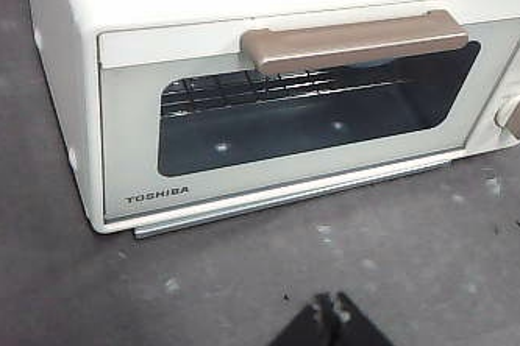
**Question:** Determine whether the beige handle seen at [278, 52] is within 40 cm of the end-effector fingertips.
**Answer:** yes

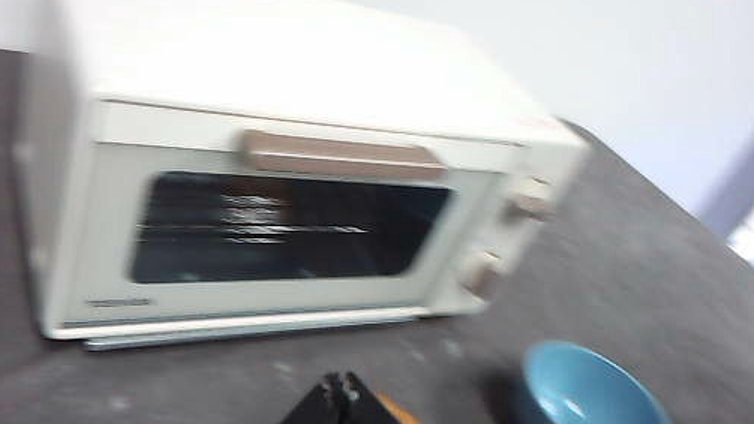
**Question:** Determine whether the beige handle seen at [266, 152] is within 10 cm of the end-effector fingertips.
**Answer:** no

